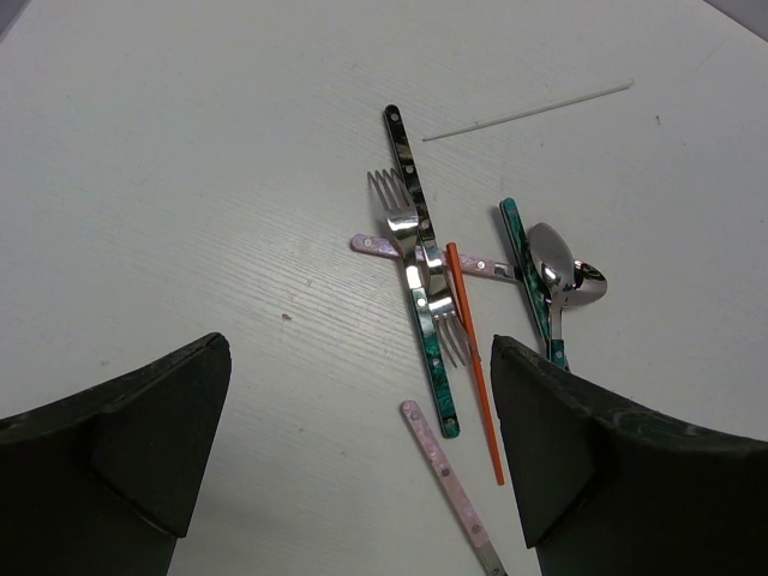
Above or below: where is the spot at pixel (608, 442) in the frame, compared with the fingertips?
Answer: Below.
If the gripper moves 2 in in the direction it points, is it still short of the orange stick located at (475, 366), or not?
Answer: Yes.
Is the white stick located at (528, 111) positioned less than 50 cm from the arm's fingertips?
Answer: Yes.
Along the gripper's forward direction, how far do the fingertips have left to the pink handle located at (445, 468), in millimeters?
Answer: 35 mm.
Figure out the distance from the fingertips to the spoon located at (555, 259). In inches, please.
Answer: 11 in.
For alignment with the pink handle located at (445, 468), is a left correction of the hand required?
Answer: No.
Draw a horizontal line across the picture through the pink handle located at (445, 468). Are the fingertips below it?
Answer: No.
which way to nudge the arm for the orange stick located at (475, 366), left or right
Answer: Right.
